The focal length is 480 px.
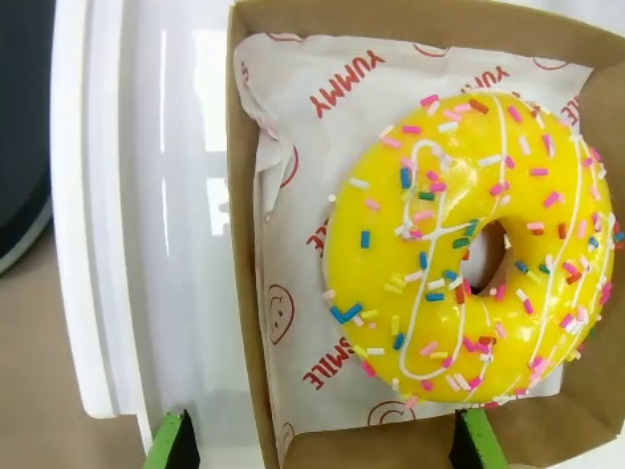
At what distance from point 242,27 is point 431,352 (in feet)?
0.323

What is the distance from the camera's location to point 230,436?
0.498 ft

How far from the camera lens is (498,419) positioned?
6.24 inches

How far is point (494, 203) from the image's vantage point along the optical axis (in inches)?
4.41

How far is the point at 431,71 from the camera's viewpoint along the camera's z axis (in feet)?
0.462

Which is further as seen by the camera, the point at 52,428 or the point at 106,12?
the point at 52,428

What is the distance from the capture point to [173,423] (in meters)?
0.133

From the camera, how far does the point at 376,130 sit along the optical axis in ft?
0.471

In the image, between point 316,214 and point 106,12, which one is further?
point 316,214

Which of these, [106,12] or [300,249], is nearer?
[106,12]

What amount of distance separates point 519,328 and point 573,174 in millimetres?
46

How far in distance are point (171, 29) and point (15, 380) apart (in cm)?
13.0

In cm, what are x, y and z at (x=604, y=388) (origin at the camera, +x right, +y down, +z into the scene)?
(10.7, 5.5, 14.6)

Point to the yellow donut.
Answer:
(467, 254)

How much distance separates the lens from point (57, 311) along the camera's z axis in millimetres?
144

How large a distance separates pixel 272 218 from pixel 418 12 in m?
0.072

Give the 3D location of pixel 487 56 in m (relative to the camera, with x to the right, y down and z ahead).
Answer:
(0.055, -0.058, 0.139)

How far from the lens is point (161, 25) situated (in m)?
0.126
